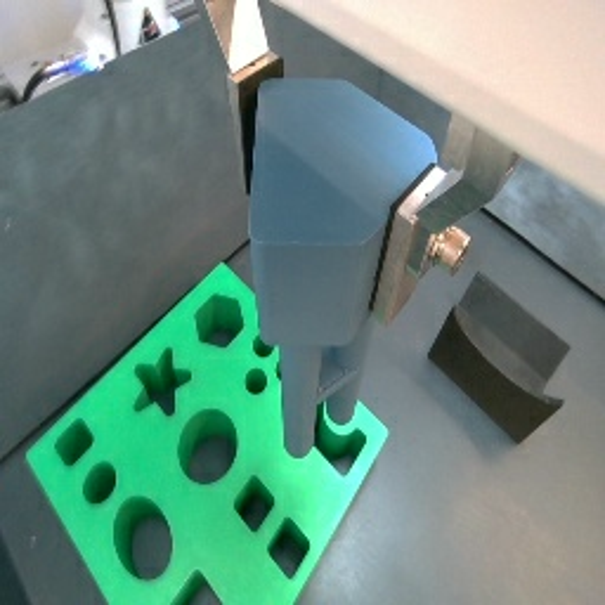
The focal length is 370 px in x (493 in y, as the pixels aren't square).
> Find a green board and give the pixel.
x=142, y=485
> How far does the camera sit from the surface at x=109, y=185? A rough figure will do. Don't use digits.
Thirty-seven centimetres
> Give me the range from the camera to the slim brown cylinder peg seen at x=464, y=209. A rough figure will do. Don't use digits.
Slim brown cylinder peg not found
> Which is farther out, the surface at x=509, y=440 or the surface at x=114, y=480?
The surface at x=509, y=440
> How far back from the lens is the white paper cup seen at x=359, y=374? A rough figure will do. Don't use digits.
No white paper cup in this image
